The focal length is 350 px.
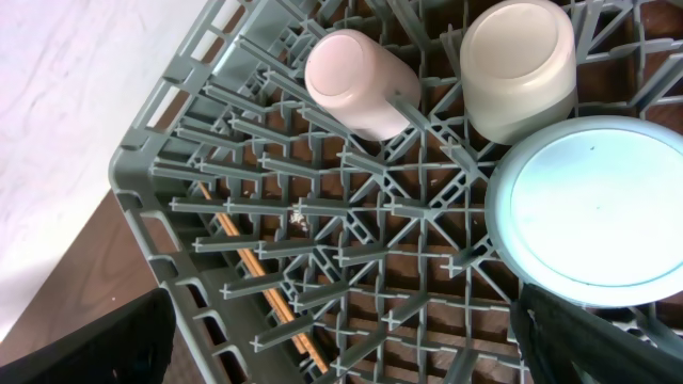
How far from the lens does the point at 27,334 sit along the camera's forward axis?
65.0 centimetres

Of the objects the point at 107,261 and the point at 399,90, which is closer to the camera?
the point at 399,90

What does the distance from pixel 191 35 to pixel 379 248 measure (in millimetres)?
274

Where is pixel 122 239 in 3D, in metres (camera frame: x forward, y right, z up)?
(0.528, -0.332, -0.075)

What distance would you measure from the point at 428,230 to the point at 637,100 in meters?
0.169

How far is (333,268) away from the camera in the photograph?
33.4 cm

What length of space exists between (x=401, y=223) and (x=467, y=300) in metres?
0.082

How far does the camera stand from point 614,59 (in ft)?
0.816

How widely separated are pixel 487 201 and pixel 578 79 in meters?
0.130

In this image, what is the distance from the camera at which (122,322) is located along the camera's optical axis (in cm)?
7.4

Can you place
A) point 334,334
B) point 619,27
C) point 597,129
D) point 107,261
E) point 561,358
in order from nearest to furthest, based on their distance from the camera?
1. point 561,358
2. point 597,129
3. point 619,27
4. point 334,334
5. point 107,261

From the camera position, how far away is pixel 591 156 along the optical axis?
178 mm

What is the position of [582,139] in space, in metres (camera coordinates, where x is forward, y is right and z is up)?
(0.181, 0.128, 0.027)

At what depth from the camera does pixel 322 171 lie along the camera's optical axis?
0.351 meters

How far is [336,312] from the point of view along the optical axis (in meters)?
0.334

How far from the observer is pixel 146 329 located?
8.3 cm

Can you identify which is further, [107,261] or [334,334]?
[107,261]
